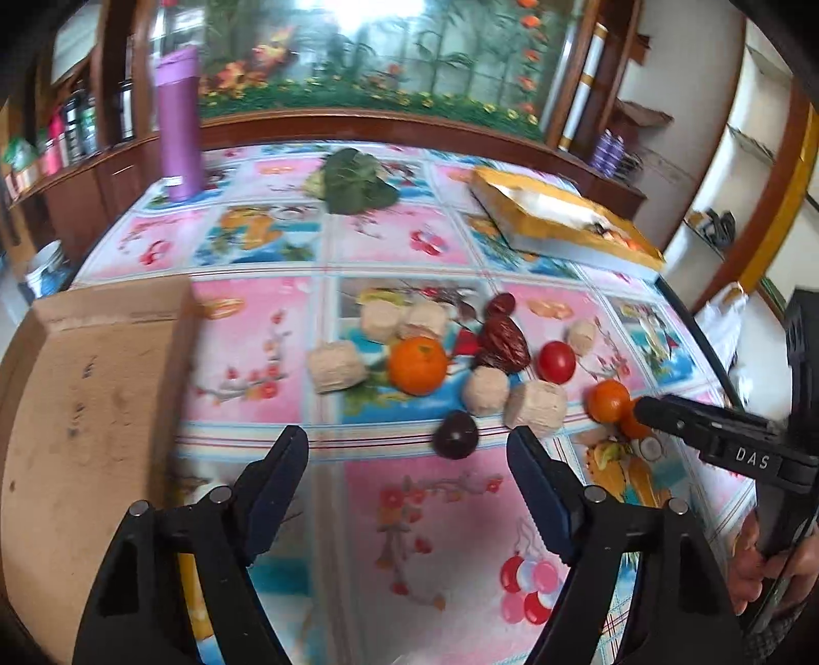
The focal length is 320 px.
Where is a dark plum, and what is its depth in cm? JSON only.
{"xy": [455, 435], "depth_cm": 15.5}
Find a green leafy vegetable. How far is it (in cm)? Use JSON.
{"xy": [358, 178], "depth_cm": 31.5}
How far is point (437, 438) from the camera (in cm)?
15.8
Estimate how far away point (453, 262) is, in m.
0.288
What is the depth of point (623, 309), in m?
0.303
